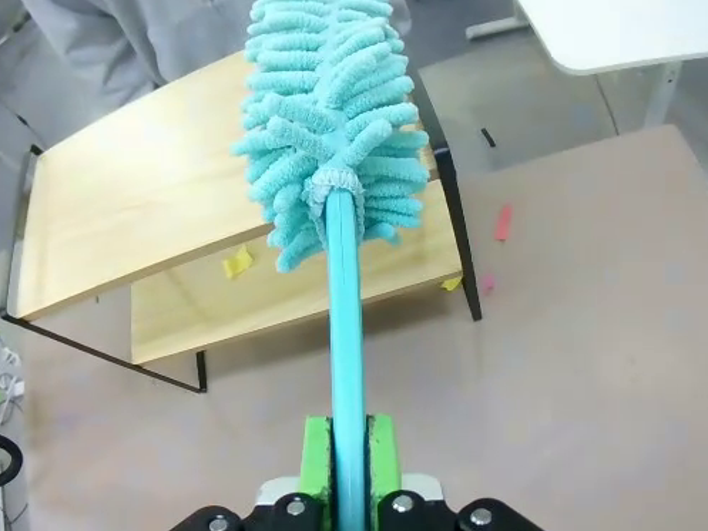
How far are point (107,249) and point (336,400) from each other? Give it in centimeters. Answer in a sentence. -> Taking depth into account, point (107,249) and point (336,400) are 33.4 cm apart.
I want to know how far point (107,249) is from the camera. Give it in centimeters. Answer in a sentence. -> The camera sees point (107,249) at a depth of 39.8 cm.
Determine whether point (178,208) is positioned farther from the camera than point (231,406). -> No
Point (336,400) or point (383,360): which one is nearer the camera? Answer in a sentence. -> When point (336,400) and point (383,360) are compared by distance to the camera, the closer is point (336,400).
